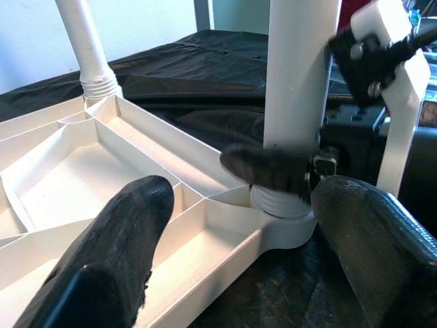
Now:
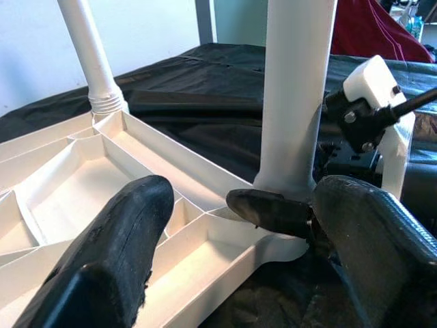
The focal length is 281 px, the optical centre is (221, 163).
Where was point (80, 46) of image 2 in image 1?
[71, 26]
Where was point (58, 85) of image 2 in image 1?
[49, 69]
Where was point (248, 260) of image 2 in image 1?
[249, 248]
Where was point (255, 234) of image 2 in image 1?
[257, 220]
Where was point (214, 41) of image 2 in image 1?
[212, 28]
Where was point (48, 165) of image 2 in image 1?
[38, 149]
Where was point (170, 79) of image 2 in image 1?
[166, 65]
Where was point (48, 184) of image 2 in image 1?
[38, 170]
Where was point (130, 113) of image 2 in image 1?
[125, 97]
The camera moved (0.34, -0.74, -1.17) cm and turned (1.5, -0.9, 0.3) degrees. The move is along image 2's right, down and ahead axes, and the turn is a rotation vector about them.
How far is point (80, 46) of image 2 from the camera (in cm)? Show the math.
Match in image 1: (71, 26)
Lens distortion: small
With the camera's turn undone = (71, 26) rotated by (-1.5, 0.9, -0.3) degrees = (78, 37)
Shift in y = 37 - 46 = -9 px, too small to triangulate
Depth by eye: about 35.1 cm
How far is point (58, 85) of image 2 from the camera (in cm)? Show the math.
Match in image 1: (49, 69)
Lens distortion: small
With the camera's turn undone = (49, 69) rotated by (-1.5, 0.9, -0.3) degrees = (56, 79)
Shift in y = 79 - 85 = -6 px, too small to triangulate
Depth by eye: about 53.2 cm
